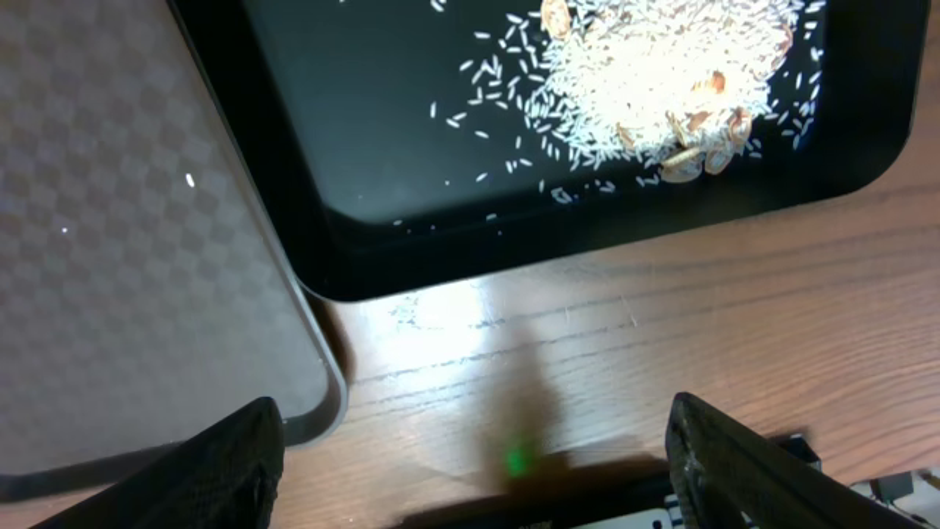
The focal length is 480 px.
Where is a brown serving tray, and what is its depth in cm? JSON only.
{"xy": [132, 234], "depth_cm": 25.6}
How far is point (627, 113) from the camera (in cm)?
22.6
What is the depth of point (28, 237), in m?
0.256
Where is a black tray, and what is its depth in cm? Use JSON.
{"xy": [381, 221], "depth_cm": 25.3}
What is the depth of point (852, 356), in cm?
29.9
